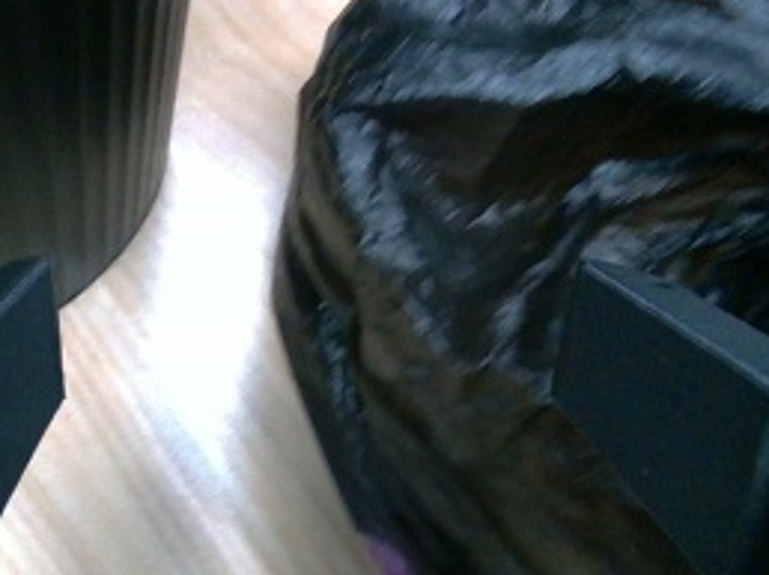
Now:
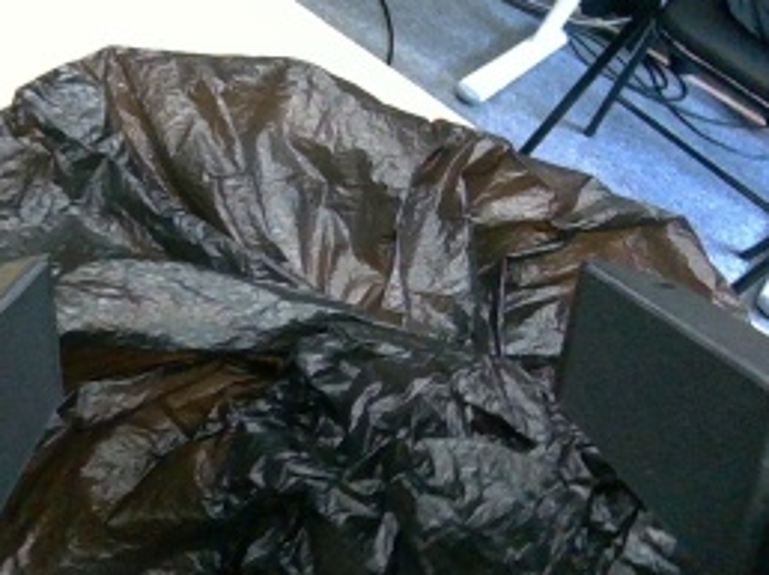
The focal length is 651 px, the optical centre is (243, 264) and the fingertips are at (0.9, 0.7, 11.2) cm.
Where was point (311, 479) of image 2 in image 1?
out of view
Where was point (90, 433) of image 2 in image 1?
[599, 217]
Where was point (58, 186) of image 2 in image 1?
out of view
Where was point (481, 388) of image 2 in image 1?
out of view
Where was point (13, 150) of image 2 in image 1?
out of view
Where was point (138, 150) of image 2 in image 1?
out of view
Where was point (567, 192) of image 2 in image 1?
out of view
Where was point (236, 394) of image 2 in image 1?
[746, 201]
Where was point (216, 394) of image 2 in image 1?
[716, 201]
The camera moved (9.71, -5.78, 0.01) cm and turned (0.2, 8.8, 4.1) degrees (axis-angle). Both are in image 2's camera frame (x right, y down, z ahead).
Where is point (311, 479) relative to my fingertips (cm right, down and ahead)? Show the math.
In image 1: out of view, so can't triangulate
Depth: about 14.9 cm
Right of the camera = (x - centre x) * depth / focal length = (311 - 243) * 14.9 / 651 = 1.6 cm
Down from the camera = (y - centre y) * depth / focal length = (479 - 264) * 14.9 / 651 = 4.9 cm
Offset = (right, down, depth) - fingertips = (1.6, 4.9, 14.9) - (0.9, 0.7, 11.2) = (0.7, 4.2, 3.7) cm
Would the fingertips close on that exact spot? no
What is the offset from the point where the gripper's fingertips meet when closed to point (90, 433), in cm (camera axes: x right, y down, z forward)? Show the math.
In image 1: (599, 217)
Lens distortion: small
Without the rotation = (599, 217) rotated by (-0.2, -8.8, -4.1) degrees = (475, 202)
Disparity in x = 475 - 90 = 385 px
Pixels from centre = 475 - 243 = 232 px
Depth = (focal length * move right - pixels from centre * move ahead) / disparity = (651 * 9.71 - 232 * 0.01) / 385 = (6321.21 - 2.32) / 385 = 6318.89 / 385 = 16.4 cm
Right of the camera = (x - centre x) * depth / focal length = (90 - 243) * 16.4 / 651 = -3.9 cm
Down from the camera = (y - centre y) * depth / focal length = (433 - 264) * 16.4 / 651 = 4.3 cm
Offset = (right, down, depth) - fingertips = (-3.9, 4.3, 16.4) - (0.9, 0.7, 11.2) = (-4.8, 3.6, 5.2) cm
Would the fingertips close on that exact spot? no
